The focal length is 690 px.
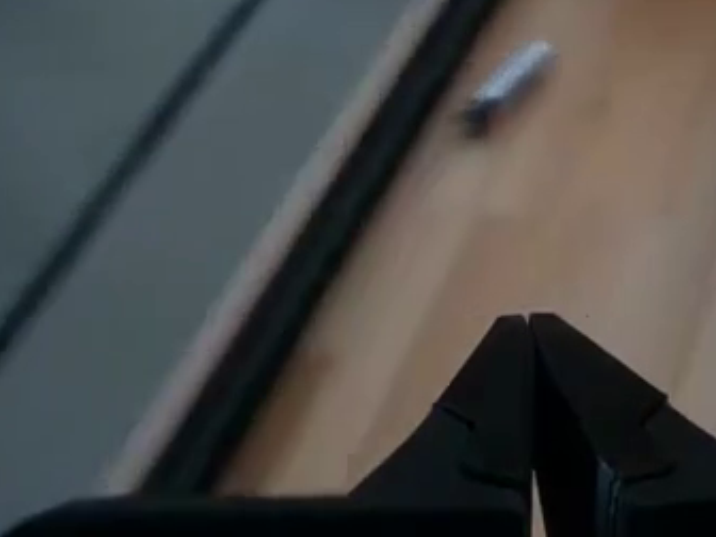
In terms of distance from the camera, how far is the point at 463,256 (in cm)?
26.3

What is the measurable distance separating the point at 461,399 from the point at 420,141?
22.7 cm

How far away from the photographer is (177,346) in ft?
4.304

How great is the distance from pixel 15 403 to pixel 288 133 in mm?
716

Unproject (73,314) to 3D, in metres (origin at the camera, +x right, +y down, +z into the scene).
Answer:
(-0.538, 0.085, 1.416)

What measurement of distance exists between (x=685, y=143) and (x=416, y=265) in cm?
11.5

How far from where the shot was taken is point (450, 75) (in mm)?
299

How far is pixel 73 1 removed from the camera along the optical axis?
6.065ft

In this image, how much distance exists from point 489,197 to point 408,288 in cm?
4.9

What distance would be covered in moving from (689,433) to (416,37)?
0.857 feet

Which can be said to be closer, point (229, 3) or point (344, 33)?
point (344, 33)

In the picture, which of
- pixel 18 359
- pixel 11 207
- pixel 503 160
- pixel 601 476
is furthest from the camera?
pixel 11 207

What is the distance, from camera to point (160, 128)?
1.554m

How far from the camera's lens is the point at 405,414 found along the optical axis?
9.64 inches

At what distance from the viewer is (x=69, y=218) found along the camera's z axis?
152.5 centimetres

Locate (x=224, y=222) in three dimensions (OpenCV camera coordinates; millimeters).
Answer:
(-254, -91, 1394)

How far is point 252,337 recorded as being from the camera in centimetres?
26.0

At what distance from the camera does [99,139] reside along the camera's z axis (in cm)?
159.7

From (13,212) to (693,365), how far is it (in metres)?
1.613

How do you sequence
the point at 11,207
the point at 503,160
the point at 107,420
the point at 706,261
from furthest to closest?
the point at 11,207
the point at 107,420
the point at 503,160
the point at 706,261

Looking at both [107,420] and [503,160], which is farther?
[107,420]

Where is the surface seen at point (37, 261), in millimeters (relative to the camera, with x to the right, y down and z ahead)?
(-644, -18, 1504)

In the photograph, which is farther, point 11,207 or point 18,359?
point 11,207
